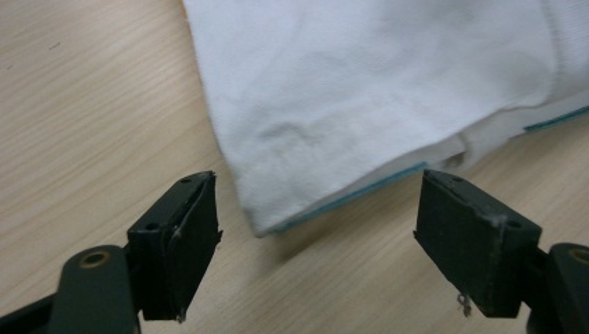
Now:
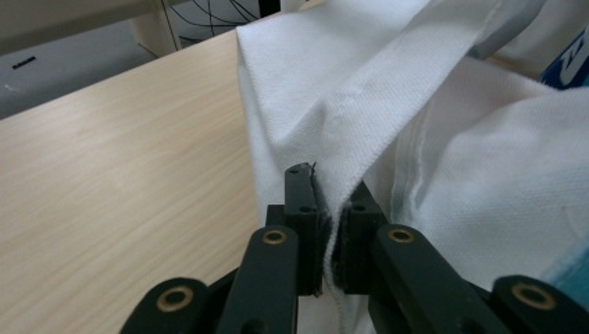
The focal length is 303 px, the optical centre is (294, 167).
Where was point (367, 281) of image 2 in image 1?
on the gripper
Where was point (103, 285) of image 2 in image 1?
[155, 27]
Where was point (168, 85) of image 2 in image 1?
out of view
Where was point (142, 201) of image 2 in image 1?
out of view
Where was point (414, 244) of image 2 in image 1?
on the gripper
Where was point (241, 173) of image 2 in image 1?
out of view
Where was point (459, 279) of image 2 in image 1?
on the gripper
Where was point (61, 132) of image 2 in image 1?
out of view
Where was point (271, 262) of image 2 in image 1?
on the gripper
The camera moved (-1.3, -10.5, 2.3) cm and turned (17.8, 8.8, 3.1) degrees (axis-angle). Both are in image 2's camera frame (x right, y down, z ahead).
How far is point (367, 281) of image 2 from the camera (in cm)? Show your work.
In image 1: it moves with the camera, so can't triangulate
Depth ≈ 8.1 cm
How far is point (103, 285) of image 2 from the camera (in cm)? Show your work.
In image 1: (155, 27)
Lens distortion: small
Corrected for the turn = (155, 27) rotated by (-17.8, -8.8, -3.1) degrees = (104, 132)
Disparity in y = 132 - 285 = -153 px
Pixels from centre = 132 - 167 = -35 px
Depth = (focal length · move down - pixels from centre · move ahead) / disparity = (303 · (-10.5) - (-35) · 2.3) / (-153) = (-3181.5 - (-80.5)) / (-153) = -3101 / (-153) = 20.3 cm
